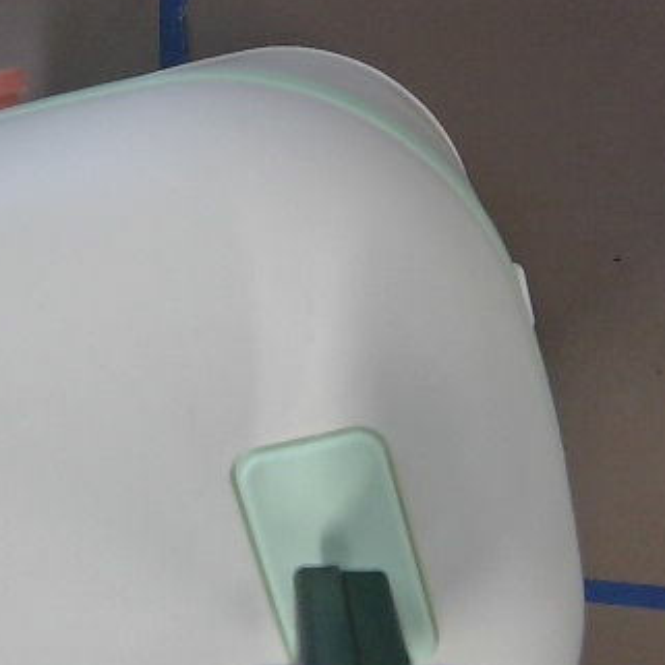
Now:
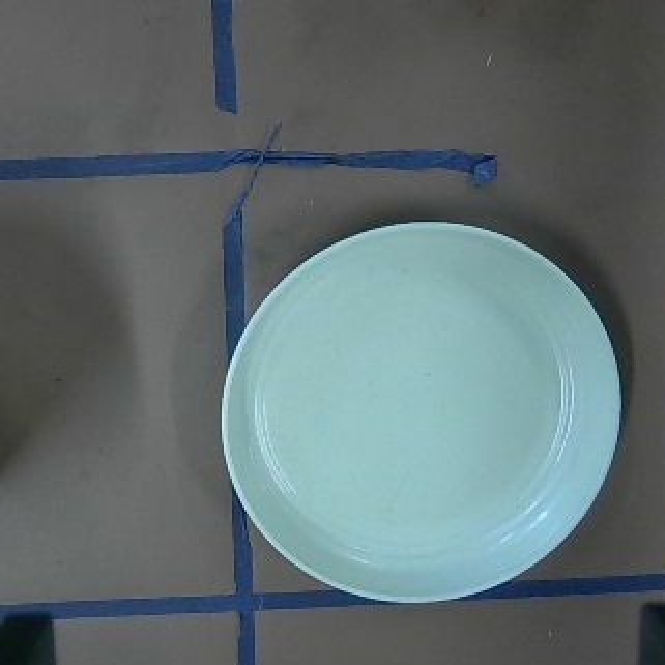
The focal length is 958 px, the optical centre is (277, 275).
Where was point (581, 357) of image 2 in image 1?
out of view
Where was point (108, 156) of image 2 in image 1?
out of view
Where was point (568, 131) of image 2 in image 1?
out of view
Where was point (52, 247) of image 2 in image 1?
[655, 48]
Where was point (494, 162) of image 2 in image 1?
out of view
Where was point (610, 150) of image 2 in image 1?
out of view
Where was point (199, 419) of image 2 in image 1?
out of view
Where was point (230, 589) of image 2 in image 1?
out of view
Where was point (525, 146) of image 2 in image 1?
out of view
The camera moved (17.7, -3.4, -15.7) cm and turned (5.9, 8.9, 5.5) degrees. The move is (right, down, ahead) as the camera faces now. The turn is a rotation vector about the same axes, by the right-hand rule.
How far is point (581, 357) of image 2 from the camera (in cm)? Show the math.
In image 1: out of view, so can't triangulate
Depth ~ 48.0 cm
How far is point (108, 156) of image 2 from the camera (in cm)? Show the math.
In image 1: out of view, so can't triangulate
Depth ~ 47.1 cm
